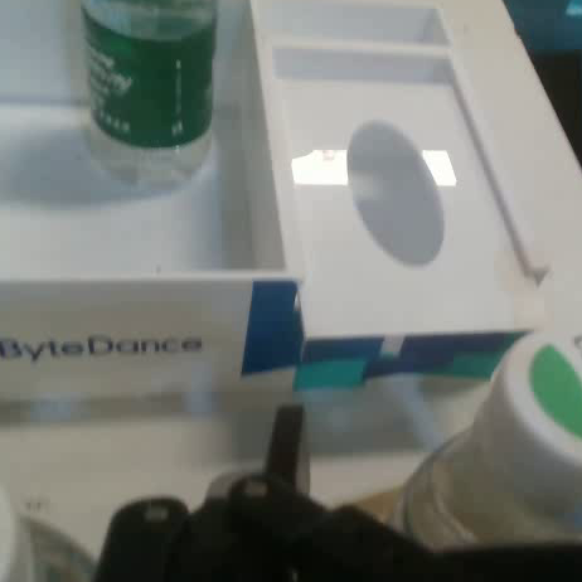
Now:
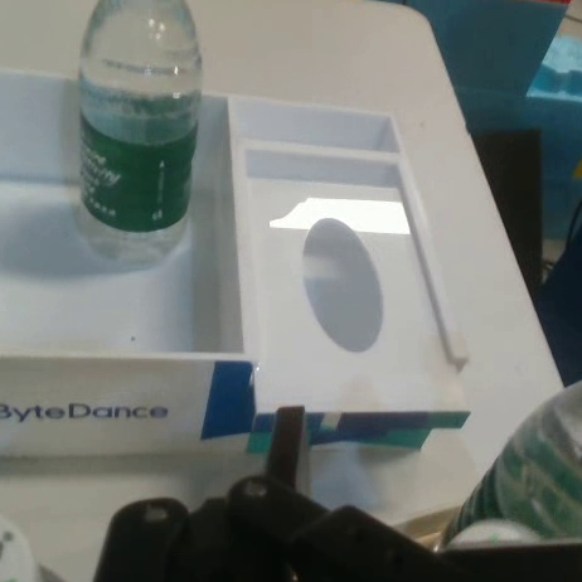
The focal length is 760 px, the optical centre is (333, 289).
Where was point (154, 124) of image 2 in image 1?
[166, 13]
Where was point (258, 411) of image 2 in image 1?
[307, 338]
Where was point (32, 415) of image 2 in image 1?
[46, 352]
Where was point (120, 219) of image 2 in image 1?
[135, 134]
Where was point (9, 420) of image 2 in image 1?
[20, 359]
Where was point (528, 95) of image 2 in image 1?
[568, 12]
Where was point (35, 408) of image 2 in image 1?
[50, 344]
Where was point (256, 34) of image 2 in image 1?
out of view
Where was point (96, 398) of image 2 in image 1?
[118, 330]
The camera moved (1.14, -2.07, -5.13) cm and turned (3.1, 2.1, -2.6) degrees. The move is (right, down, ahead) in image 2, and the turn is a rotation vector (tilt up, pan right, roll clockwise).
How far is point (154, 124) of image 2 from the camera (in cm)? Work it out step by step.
Same point in image 1: (166, 13)
Lens distortion: small
Corrected for the turn = (166, 13) rotated by (-3.1, -2.1, 2.6) degrees = (152, 49)
Shift in y = 49 − 124 = -75 px
Pixels from centre = 49 − 289 = -240 px
Depth = (focal length × move down − pixels from centre × move ahead) / shift = (760 × (-2.07) − (-240) × (-5.13)) / (-75) = (-1573.2 − 1231.2) / (-75) = -2804.4 / (-75) = 37.4 cm
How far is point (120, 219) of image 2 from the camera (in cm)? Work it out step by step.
Same point in image 1: (135, 134)
Lens distortion: small
Corrected for the turn = (135, 134) rotated by (-3.1, -2.1, 2.6) degrees = (113, 166)
Shift in y = 166 − 219 = -53 px
Pixels from centre = 166 − 289 = -123 px
Depth = (focal length × move down − pixels from centre × move ahead) / shift = (760 × (-2.07) − (-123) × (-5.13)) / (-53) = (-1573.2 − 630.99) / (-53) = -2204.19 / (-53) = 41.6 cm
